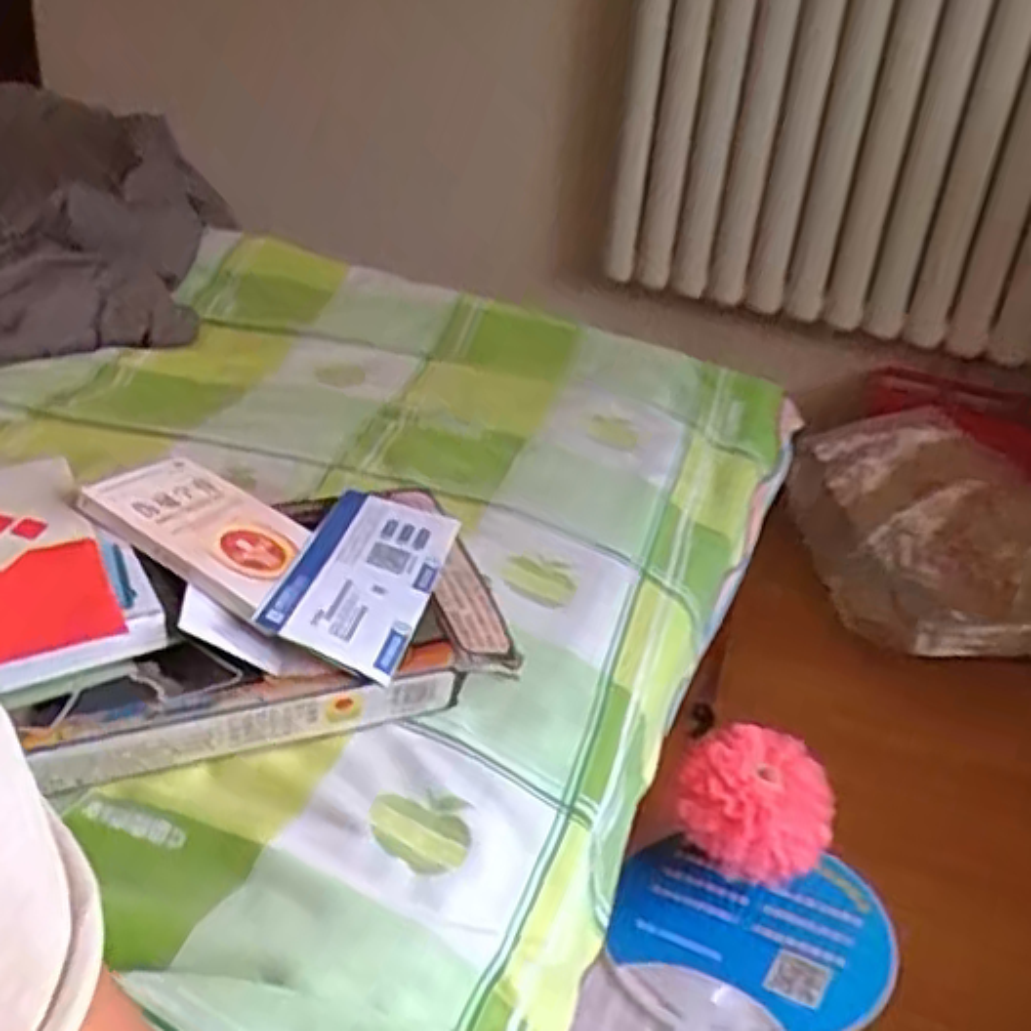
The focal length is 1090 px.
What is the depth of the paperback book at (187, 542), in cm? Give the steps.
Opposite edges: (82, 486), (264, 605)
Actual size ≈ 15.7 cm
Apparent size = √((264 - 82)² + (605 - 486)²) = 217 px
Distance = focal length · actual size / apparent size = 1090 · 15.7 / 217 = 78.9 cm
